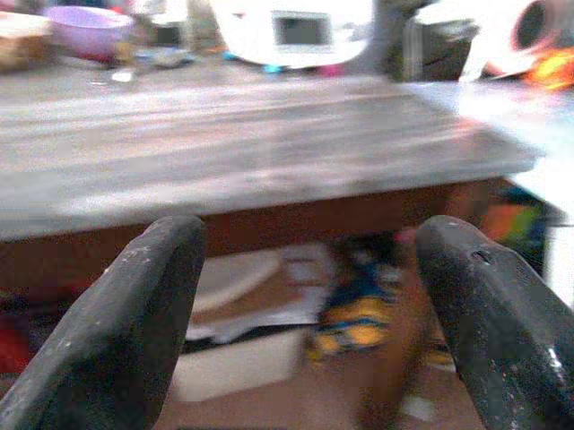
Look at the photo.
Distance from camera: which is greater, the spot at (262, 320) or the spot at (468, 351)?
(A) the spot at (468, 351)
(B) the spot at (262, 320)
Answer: B
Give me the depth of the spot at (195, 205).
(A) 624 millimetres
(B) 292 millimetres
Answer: B
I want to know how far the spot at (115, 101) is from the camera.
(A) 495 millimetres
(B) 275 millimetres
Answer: A
